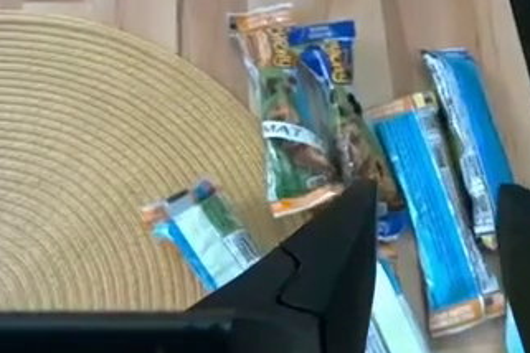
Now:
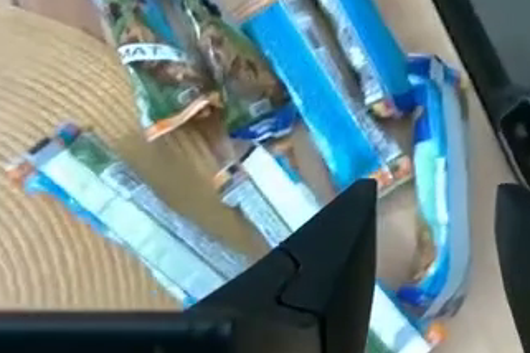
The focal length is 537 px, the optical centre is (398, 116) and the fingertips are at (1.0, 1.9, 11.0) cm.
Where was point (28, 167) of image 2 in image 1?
[162, 213]
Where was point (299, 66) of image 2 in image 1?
[421, 180]
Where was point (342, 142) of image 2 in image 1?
[446, 264]
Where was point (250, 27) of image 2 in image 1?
[381, 129]
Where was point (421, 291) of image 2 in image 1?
out of view
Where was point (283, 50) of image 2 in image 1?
[409, 160]
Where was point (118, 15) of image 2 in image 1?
[272, 91]
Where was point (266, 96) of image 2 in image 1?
[385, 200]
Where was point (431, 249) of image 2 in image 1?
out of view
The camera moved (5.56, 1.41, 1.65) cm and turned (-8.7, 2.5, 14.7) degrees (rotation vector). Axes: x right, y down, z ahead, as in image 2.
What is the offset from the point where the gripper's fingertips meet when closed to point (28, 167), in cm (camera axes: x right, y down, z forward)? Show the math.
Same point in image 1: (162, 213)
Lens distortion: small
Without the rotation = (162, 213) rotated by (8.7, -2.5, -14.7) degrees = (162, 191)
Disparity in x = 162 − 28 = 134 px
Pixels from centre = 162 − 398 = -236 px
Depth = (focal length × move right − pixels from centre × move ahead) / disparity = (537 × 5.56 − (-236) × 1.65) / 134 = (2985.72 − (-389.4)) / 134 = 3375.12 / 134 = 25.2 cm
Right of the camera ≈ -17.6 cm
Down from the camera ≈ 2.4 cm
Offset = (right, down, depth) − fingertips = (-17.6, 2.4, 25.2) − (1.0, 1.9, 11.0) = (-18.6, 0.5, 14.2) cm
Would closing now pinch that exact spot? no
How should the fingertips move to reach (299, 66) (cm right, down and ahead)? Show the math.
Same point in image 1: (421, 180)
Lens distortion: small
Without the rotation = (421, 180) rotated by (8.7, -2.5, -14.7) degrees = (403, 94)
Disparity in x = 403 − 299 = 104 px
Pixels from centre = 403 − 398 = 5 px
Depth = (focal length × move right − pixels from centre × move ahead) / disparity = (537 × 5.56 − 5 × 1.65) / 104 = (2985.72 − 8.25) / 104 = 2977.47 / 104 = 28.6 cm
Right of the camera = (x − centre x) × depth / focal length = (299 − 398) × 28.6 / 537 = -5.3 cm
Down from the camera = (y − centre y) × depth / focal length = (66 − 116) × 28.6 / 537 = -2.7 cm
Offset = (right, down, depth) − fingertips = (-5.3, -2.7, 28.6) − (1.0, 1.9, 11.0) = (-6.3, -4.6, 17.6) cm
Would closing now pinch that exact spot? no
